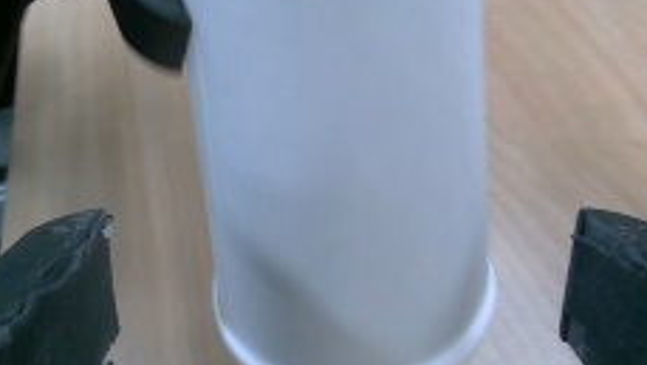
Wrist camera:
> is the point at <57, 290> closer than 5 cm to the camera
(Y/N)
N.
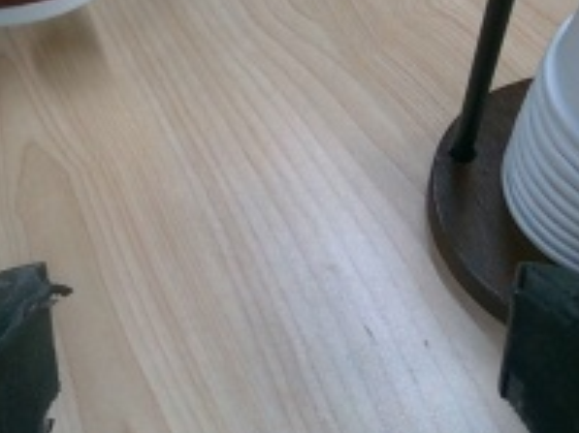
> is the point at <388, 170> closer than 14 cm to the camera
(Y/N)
N.
